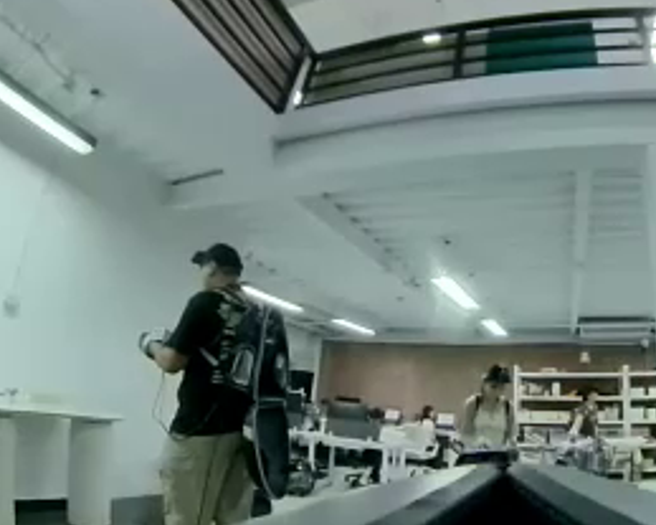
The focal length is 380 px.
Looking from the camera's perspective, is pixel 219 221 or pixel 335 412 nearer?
pixel 219 221

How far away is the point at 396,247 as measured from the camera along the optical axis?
4.148 metres

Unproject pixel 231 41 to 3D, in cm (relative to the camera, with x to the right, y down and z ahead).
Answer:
(-76.5, -150.7, 270.7)

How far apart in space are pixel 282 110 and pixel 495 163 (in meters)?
1.877

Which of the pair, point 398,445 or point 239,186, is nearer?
point 239,186

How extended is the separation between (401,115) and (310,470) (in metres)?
4.796

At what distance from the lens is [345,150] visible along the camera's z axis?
2.486m

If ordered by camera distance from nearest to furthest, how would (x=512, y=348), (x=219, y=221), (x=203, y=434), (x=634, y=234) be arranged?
(x=203, y=434) → (x=634, y=234) → (x=219, y=221) → (x=512, y=348)

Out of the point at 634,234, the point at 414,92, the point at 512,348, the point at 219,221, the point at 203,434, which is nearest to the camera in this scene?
the point at 203,434

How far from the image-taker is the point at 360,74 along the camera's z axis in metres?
3.108

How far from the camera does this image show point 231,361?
6.123ft

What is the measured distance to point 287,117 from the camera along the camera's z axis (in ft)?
9.290

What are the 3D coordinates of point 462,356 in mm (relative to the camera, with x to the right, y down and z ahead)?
(1950, 1454, 5547)

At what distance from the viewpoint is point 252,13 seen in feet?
9.244

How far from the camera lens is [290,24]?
124.72 inches

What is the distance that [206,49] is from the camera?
2384 millimetres

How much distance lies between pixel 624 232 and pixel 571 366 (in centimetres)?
279.0

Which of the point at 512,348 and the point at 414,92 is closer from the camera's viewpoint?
the point at 414,92

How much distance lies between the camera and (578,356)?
14.892 feet

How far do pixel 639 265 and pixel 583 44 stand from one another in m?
2.566

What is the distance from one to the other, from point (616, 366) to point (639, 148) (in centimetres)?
416.1

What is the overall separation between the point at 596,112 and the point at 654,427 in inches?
186.44

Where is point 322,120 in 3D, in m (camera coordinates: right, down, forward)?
(-0.071, -0.933, 2.608)
